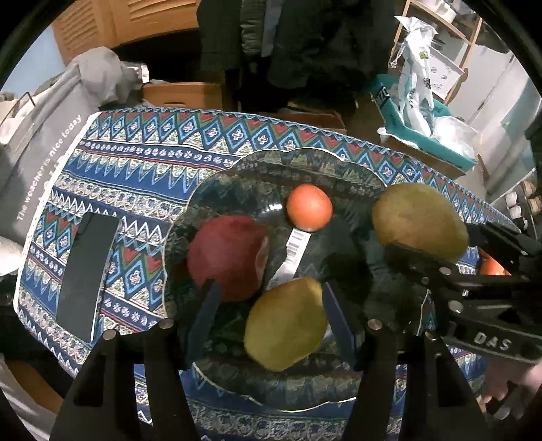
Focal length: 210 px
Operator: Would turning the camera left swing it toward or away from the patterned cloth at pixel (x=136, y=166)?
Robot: Toward.
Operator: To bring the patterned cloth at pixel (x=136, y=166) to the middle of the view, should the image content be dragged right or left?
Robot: Right.
